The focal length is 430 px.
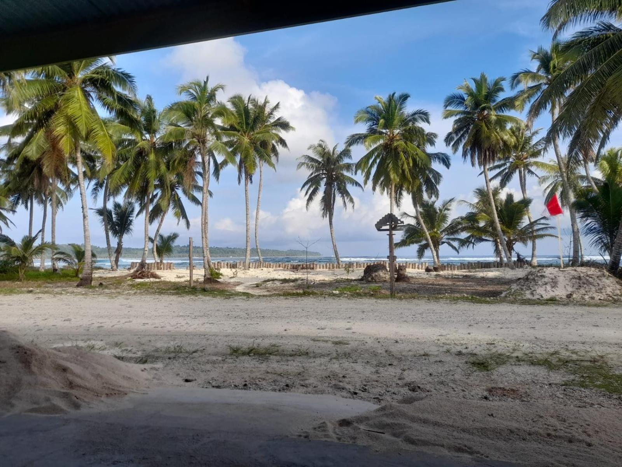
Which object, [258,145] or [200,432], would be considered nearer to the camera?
[200,432]

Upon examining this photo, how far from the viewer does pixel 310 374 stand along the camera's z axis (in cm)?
465

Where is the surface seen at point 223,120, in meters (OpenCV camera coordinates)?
(-4.49, -5.79, 22.00)

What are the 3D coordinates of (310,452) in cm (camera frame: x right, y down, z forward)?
(-1, 130, 254)

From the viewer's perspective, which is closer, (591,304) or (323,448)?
(323,448)

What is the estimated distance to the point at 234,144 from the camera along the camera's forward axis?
2800 centimetres

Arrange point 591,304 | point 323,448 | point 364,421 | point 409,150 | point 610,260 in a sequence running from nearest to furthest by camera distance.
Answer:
point 323,448
point 364,421
point 591,304
point 610,260
point 409,150

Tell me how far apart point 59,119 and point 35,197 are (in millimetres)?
24845

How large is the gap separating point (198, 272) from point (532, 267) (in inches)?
876

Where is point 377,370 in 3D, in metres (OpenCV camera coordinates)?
(0.75, 1.54, 4.81)

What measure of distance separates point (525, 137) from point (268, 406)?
1340 inches

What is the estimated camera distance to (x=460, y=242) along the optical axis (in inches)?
1383

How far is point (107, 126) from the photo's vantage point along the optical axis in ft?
71.4

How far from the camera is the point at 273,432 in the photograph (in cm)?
292

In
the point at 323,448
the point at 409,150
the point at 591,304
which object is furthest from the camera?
the point at 409,150

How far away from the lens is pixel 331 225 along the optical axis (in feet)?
122

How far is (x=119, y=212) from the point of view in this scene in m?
37.2

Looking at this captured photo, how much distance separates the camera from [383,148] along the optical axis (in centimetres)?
2770

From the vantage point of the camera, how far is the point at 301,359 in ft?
17.5

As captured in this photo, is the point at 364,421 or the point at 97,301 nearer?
the point at 364,421

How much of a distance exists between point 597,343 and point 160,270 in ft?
92.4

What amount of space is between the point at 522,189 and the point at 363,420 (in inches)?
1354

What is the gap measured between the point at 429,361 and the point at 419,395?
125 centimetres
